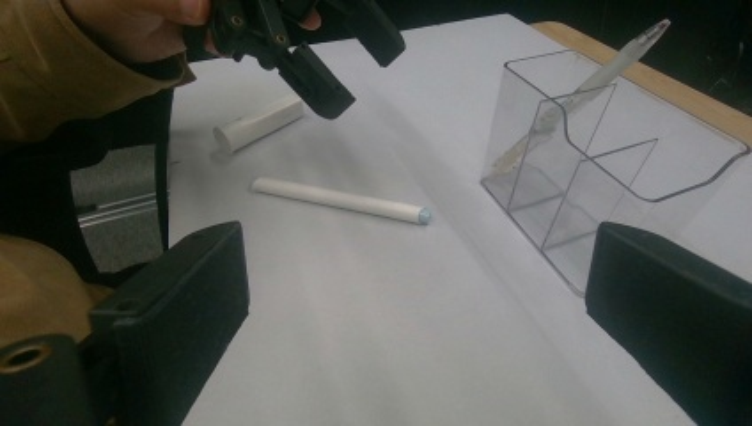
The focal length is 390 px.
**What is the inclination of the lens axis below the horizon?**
45 degrees

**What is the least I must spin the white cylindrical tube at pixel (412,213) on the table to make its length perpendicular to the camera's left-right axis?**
74 degrees

